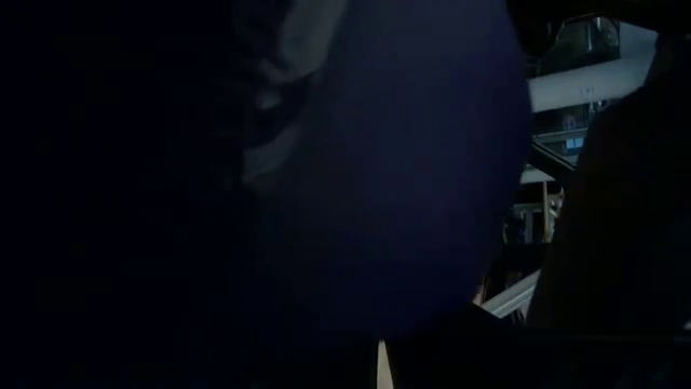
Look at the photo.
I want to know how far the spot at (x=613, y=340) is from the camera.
1.4 inches.
